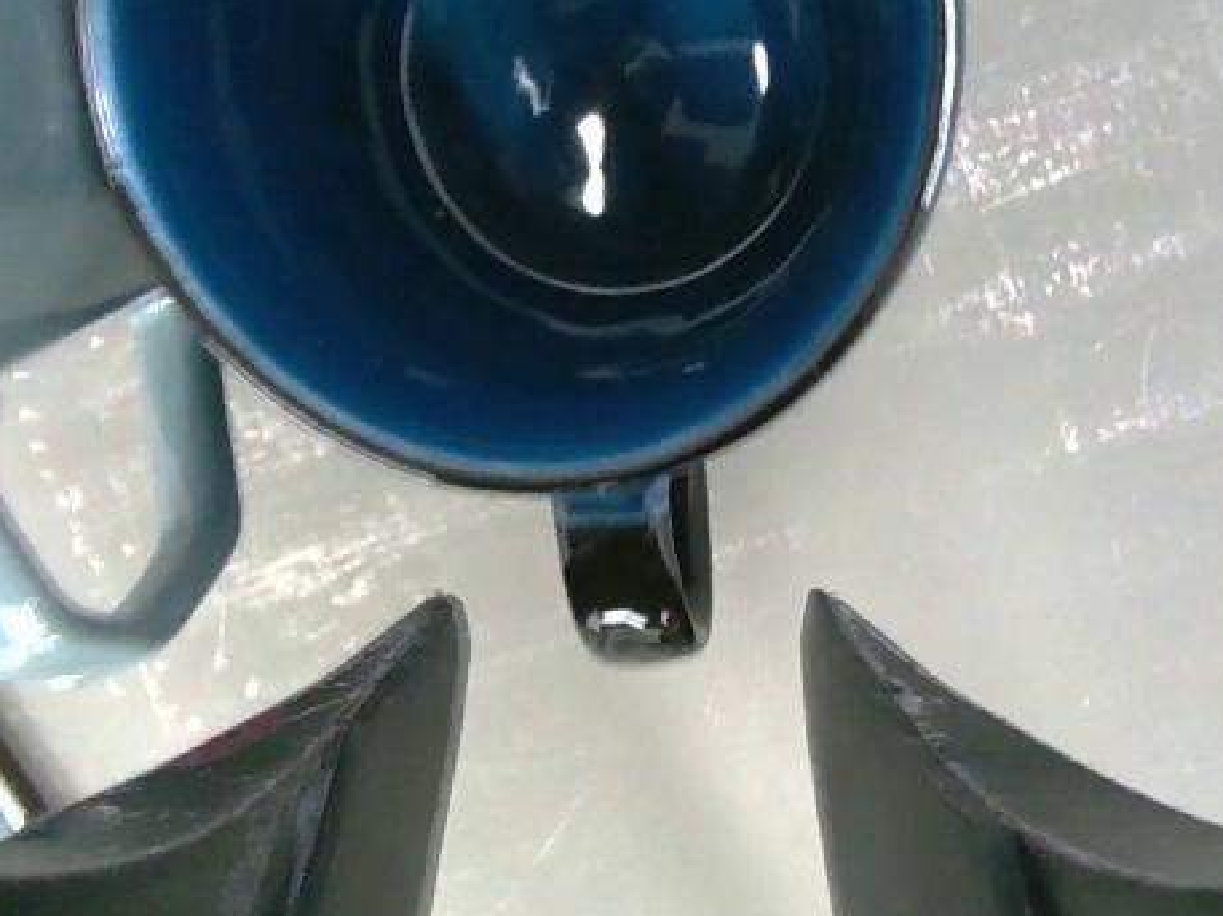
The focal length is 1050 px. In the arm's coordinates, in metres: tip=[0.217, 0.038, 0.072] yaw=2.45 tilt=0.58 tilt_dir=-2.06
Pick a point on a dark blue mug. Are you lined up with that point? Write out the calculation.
Dark blue mug: at (528, 121)
Where the gripper would land: (634, 620)
Offset right in the picture ≈ -0.025 m
Offset up in the picture ≈ 0.068 m
Picture right, in the arm's axes = (cos(yaw), sin(yaw)) = (cos(2.45), sin(2.45)) = (-0.770, 0.638)
Picture up, in the arm's axes = (-sin(yaw), cos(yaw)) = (-0.638, -0.770)
Move = offset right × picture right + offset up × picture up = -0.025 × (-0.770, 0.638) + 0.068 × (-0.638, -0.770) = (-0.024, -0.068) m
New position = tip + move = (0.217, 0.038) + (-0.024, -0.068) = (0.193, -0.030) m
Length of the move = √((-0.024)² + (-0.068)²) = 0.072 m
Lined up (within 0.02 m)? 0.072 ≥ 0.02, so no
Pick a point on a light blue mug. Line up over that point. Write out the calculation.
Light blue mug: at (6, 202)
Where the gripper would land: (634, 620)
Offset right in the picture ≈ -0.057 m
Offset up in the picture ≈ 0.058 m
Picture right, in the arm's axes = (cos(yaw), sin(yaw)) = (cos(2.45), sin(2.45)) = (-0.770, 0.638)
Picture up, in the arm's axes = (-sin(yaw), cos(yaw)) = (-0.638, -0.770)
Move = offset right × picture right + offset up × picture up = -0.057 × (-0.770, 0.638) + 0.058 × (-0.638, -0.770) = (0.007, -0.081) m
New position = tip + move = (0.217, 0.038) + (0.007, -0.081) = (0.224, -0.043) m
Length of the move = √(0.007² + (-0.081)²) = 0.081 m
Already lined up (within 0.02 m)? 0.081 ≥ 0.02, so no
